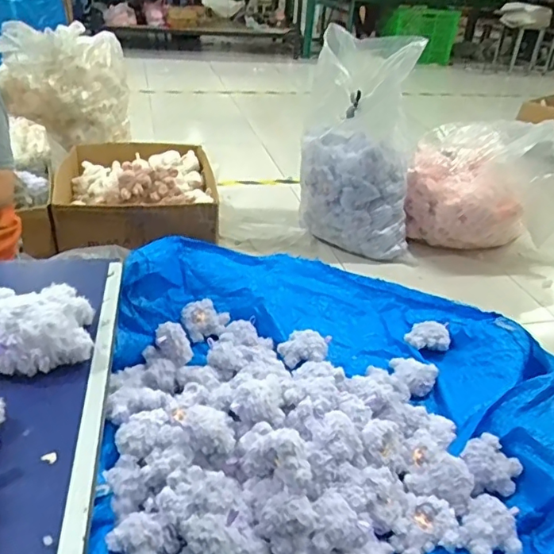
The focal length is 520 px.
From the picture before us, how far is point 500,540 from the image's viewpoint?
976mm

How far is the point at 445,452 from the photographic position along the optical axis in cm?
109.5

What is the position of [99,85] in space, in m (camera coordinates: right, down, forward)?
(-0.661, -0.714, 1.944)

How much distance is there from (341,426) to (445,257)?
109.9cm

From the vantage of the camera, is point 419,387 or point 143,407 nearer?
point 143,407

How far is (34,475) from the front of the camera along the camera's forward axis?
18.68 inches

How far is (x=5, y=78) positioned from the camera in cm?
188.8

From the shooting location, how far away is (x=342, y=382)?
4.059 feet

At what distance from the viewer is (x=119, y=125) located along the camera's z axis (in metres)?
2.077

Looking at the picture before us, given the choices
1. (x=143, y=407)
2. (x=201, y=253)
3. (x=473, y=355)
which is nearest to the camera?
(x=143, y=407)

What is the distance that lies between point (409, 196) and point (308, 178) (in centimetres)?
37.8

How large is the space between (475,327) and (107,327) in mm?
1114

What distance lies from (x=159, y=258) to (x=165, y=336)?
26.3 cm

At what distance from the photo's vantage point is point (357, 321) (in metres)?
1.553

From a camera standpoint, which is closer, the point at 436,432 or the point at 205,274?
the point at 436,432

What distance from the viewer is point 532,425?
3.756 ft

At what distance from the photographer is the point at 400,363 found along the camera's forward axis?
4.553 feet

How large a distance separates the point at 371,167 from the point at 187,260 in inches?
26.42

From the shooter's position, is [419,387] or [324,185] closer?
[419,387]

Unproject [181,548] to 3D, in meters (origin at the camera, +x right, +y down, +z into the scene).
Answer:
(-0.171, 0.485, 0.932)

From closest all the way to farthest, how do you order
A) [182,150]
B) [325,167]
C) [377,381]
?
1. [377,381]
2. [325,167]
3. [182,150]

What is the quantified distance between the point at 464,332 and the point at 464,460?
17.98 inches

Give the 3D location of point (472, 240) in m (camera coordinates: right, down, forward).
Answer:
(0.705, -0.133, 1.881)
